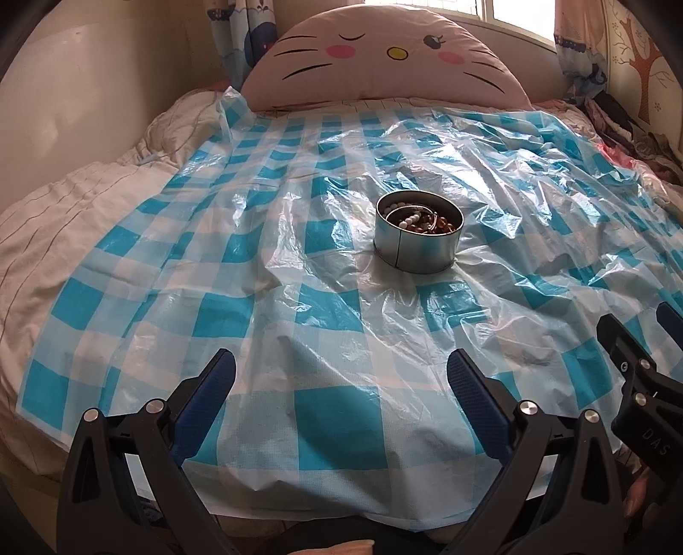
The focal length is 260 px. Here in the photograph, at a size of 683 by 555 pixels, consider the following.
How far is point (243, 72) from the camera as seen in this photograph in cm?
70.0

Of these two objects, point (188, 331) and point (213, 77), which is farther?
point (213, 77)

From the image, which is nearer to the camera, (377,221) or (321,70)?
(377,221)

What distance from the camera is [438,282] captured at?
0.825ft

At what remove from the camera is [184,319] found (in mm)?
222

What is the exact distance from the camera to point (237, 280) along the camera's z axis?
27.6 cm

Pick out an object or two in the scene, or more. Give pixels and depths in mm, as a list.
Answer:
- round grey metal tin (417, 250): 252 mm

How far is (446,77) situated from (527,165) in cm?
53.6

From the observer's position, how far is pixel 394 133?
0.58 meters

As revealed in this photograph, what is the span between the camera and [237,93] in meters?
0.60

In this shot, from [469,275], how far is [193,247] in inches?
13.14

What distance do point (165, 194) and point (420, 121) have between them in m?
0.66

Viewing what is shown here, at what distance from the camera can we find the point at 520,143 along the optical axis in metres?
0.51

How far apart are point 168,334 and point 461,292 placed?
0.928 feet

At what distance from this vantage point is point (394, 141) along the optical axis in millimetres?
543

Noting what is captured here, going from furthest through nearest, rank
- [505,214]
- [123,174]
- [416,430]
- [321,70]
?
[321,70] > [123,174] > [505,214] > [416,430]

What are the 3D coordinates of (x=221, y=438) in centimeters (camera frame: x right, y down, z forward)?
(-8.0, 10.9, 14.2)

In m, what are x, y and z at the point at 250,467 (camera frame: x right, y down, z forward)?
(-0.057, 0.121, 0.129)
